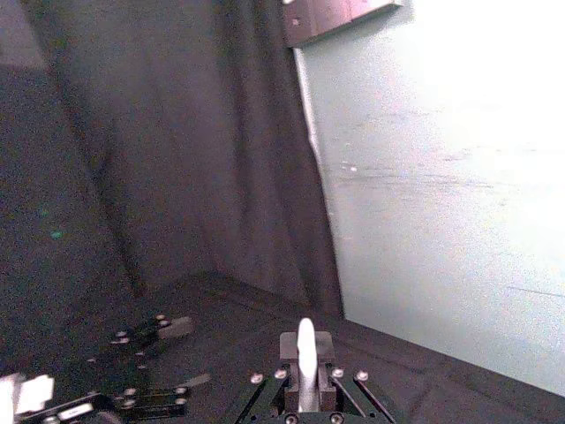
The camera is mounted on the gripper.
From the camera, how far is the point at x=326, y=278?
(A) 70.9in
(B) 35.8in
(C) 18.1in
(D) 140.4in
B
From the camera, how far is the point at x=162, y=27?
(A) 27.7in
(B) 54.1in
A
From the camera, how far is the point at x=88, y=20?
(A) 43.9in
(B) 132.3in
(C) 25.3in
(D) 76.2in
C
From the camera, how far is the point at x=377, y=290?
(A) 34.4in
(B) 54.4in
A
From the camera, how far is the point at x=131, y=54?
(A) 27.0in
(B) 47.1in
A
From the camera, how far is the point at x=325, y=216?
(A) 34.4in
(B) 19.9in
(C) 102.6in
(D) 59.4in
A
